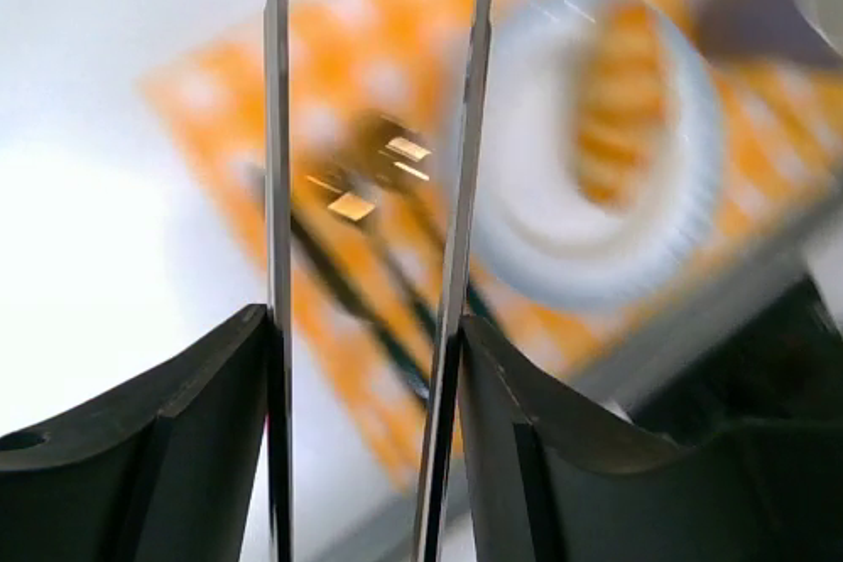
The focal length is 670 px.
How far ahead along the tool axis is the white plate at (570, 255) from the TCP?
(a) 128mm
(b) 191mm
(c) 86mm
b
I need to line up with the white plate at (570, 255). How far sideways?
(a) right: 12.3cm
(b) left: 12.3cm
a
